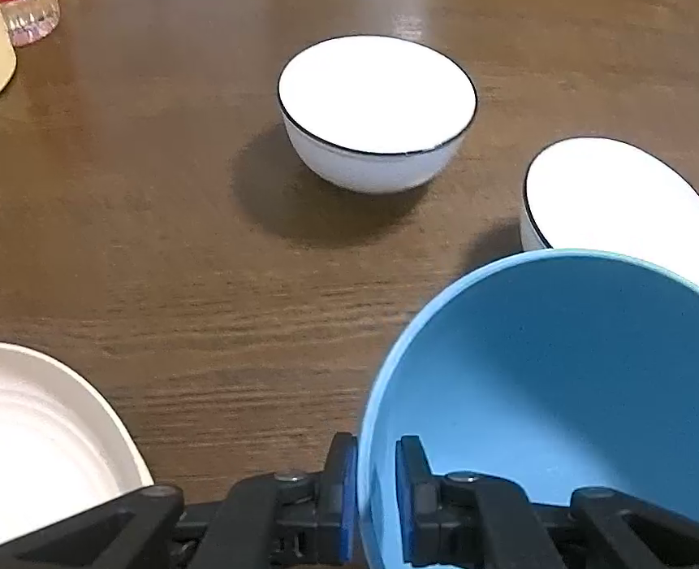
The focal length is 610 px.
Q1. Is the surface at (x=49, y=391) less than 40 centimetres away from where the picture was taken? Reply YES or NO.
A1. YES

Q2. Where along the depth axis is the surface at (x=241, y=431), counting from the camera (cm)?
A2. Approximately 28.0 centimetres.

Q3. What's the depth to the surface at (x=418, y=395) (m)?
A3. 0.187 metres or so.

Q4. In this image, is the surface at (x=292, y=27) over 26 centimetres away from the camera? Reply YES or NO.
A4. YES

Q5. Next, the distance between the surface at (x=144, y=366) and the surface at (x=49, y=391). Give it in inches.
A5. Somewhere around 2.3 inches.

